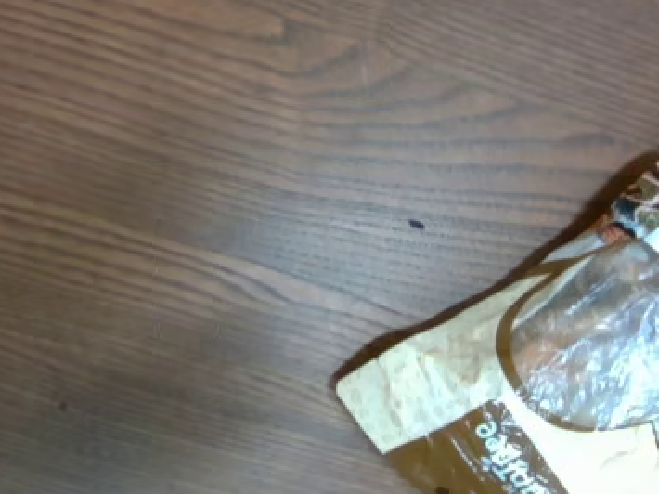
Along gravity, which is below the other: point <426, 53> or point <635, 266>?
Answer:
Point <426, 53>
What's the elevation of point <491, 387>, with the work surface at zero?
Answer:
42 millimetres
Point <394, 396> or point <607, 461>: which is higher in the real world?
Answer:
Point <607, 461>
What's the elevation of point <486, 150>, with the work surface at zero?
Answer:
0 millimetres
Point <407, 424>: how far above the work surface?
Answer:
26 millimetres
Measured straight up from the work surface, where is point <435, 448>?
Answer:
31 millimetres
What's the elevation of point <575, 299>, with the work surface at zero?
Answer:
37 millimetres
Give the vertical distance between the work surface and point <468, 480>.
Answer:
35 millimetres
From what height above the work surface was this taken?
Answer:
311 millimetres
